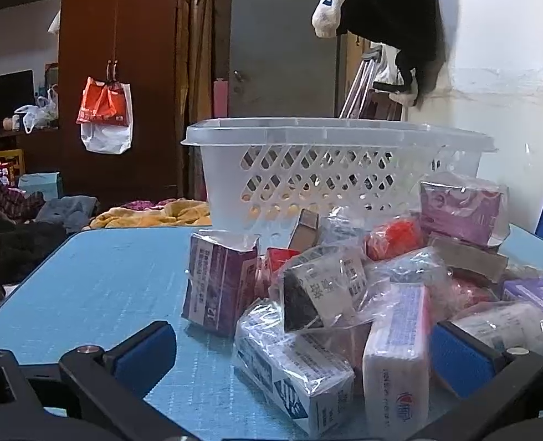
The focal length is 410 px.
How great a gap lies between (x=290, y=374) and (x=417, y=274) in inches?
3.84

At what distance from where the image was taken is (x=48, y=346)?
0.25 meters

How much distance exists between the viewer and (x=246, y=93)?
2.77 metres

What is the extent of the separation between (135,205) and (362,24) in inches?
41.32

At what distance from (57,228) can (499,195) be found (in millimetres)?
1315

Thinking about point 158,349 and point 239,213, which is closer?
point 158,349

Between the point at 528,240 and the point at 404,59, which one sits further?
the point at 404,59

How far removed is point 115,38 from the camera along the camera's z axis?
2.26 metres

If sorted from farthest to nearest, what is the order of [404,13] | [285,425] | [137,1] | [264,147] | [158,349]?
1. [137,1]
2. [404,13]
3. [264,147]
4. [285,425]
5. [158,349]

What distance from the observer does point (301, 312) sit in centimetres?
19.4

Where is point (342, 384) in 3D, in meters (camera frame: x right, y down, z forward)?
(0.031, 0.074, 0.174)

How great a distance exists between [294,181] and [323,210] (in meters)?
0.04

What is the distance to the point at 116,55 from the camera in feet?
7.52

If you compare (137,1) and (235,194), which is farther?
(137,1)

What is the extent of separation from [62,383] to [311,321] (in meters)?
0.13

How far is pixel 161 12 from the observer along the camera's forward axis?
2.25 m

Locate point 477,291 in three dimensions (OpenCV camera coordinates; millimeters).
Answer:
(138, 48, 251)

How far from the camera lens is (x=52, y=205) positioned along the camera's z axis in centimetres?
144.9

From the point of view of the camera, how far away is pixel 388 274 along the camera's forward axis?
235 millimetres

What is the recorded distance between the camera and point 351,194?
35.0 centimetres

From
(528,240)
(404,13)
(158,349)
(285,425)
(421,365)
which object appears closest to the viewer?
(158,349)

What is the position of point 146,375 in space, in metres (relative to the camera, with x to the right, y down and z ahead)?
(-0.039, 0.046, 0.115)

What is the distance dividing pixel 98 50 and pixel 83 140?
22.62 inches
